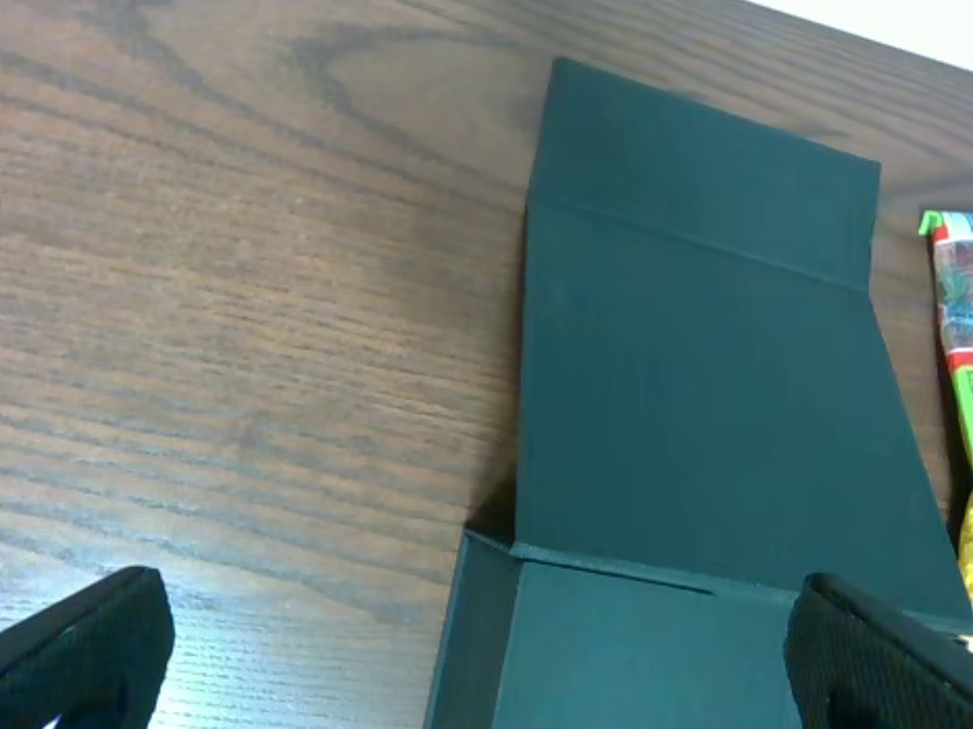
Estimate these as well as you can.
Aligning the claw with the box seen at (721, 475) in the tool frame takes 10.1 centimeters to the right and 8.8 centimeters down.
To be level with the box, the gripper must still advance 15.8 centimeters.
